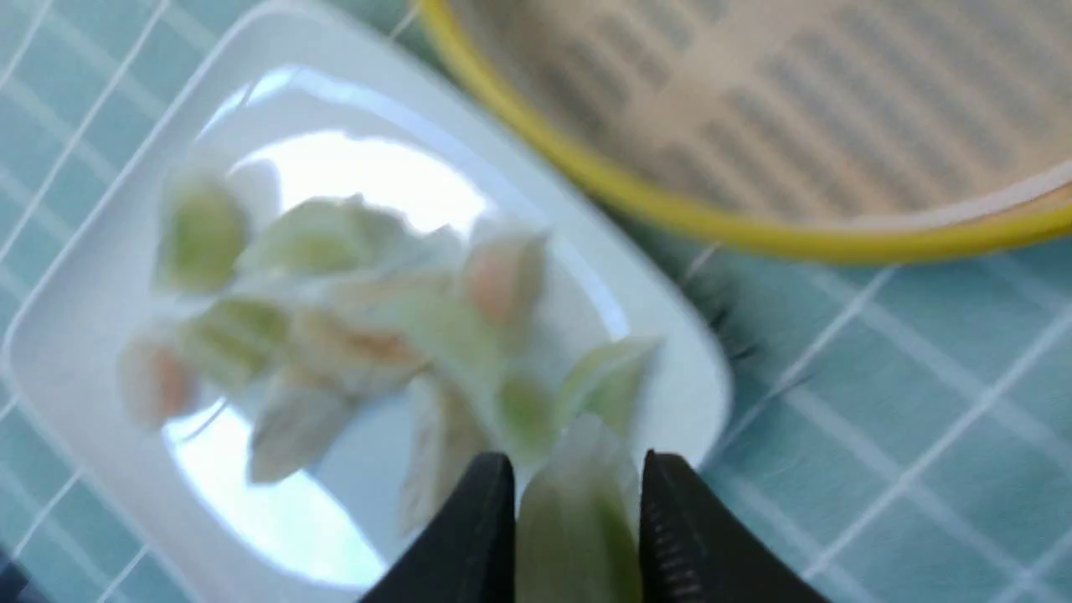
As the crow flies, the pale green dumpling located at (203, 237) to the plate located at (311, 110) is 68 mm.
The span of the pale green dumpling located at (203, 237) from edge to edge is 36 mm.
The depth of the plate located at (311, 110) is 295 mm.
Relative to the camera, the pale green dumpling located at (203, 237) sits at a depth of 307 mm.
